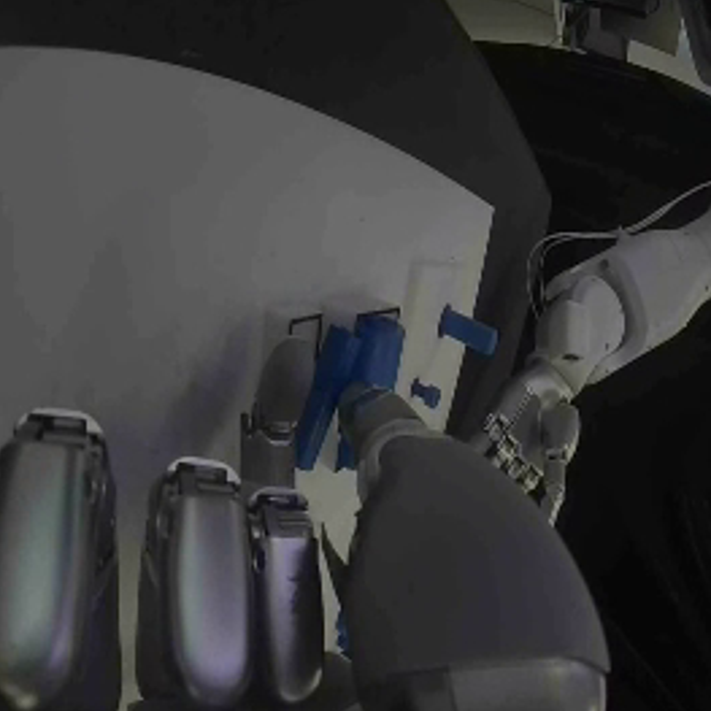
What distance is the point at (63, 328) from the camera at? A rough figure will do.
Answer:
87 millimeters.
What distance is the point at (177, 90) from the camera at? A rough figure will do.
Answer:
101 millimeters.
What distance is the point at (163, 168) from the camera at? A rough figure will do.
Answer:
104 millimeters.
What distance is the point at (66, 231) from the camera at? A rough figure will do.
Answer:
82 millimeters.
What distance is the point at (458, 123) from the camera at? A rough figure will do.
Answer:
267 millimeters.
